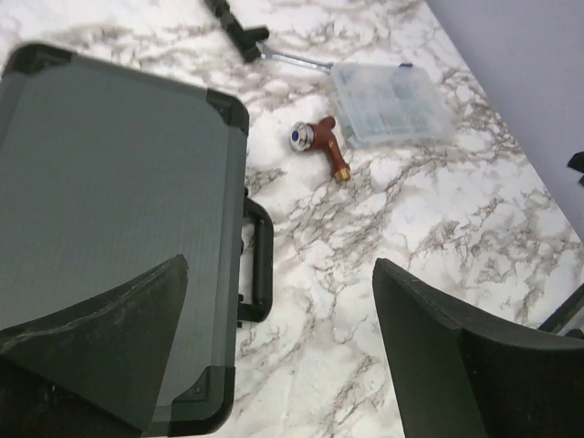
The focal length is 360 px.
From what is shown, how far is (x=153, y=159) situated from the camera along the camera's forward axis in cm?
31.4

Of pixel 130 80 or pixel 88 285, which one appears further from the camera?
pixel 130 80

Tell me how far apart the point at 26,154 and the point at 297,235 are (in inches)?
11.42

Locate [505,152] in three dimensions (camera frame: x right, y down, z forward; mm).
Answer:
(426, -143, 716)

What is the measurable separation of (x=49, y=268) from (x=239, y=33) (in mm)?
422

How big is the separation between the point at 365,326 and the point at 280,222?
17.0 cm

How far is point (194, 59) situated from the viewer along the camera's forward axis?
496mm

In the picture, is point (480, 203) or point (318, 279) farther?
point (480, 203)

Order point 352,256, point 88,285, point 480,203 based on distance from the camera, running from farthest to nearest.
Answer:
point 480,203, point 352,256, point 88,285

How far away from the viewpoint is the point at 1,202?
25.6 cm

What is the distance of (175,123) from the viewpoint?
335 millimetres

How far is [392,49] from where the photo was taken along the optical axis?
69.3 cm

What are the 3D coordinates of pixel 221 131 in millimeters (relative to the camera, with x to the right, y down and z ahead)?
(-72, -90, 352)

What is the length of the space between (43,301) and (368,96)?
48.6 cm

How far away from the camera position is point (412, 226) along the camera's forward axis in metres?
0.543

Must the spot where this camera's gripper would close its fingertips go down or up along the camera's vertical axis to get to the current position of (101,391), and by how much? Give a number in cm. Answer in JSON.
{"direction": "down", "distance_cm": 2.2}

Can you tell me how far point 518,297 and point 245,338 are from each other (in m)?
0.463

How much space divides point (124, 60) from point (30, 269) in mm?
318

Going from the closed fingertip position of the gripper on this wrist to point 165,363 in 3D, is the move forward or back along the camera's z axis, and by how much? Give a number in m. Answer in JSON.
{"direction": "back", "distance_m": 0.023}

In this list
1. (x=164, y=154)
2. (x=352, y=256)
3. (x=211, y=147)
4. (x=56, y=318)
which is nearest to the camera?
(x=56, y=318)

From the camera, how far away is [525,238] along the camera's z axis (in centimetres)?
64.2

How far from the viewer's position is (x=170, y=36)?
49.4cm

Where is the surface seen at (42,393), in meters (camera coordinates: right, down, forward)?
(-0.047, 0.032, 0.066)

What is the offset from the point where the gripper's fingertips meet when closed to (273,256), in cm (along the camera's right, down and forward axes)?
(-1.9, 2.2, 28.6)

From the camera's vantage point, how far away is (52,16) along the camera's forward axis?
43.5 cm

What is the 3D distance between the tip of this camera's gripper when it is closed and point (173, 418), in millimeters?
174

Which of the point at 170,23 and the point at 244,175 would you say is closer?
the point at 244,175
